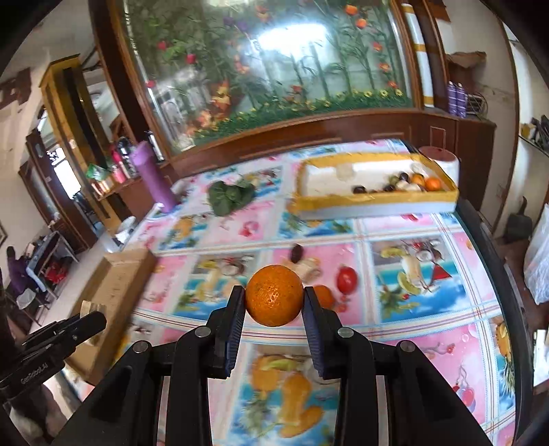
1. Does a 60 mm opening suffice to grasp the orange across its width? (yes/no)
yes
2. How much distance lies between the yellow-rimmed box at pixel (374, 199) and the orange at pixel (273, 295), point to point in millimetres? Number only.
254
3. How much distance separates the camera from the yellow-rimmed box in millimetres? Number only.
289
